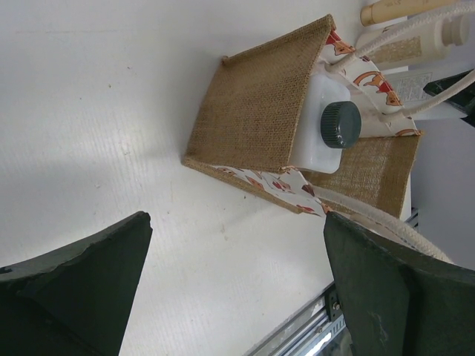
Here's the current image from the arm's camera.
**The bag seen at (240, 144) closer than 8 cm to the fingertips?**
no

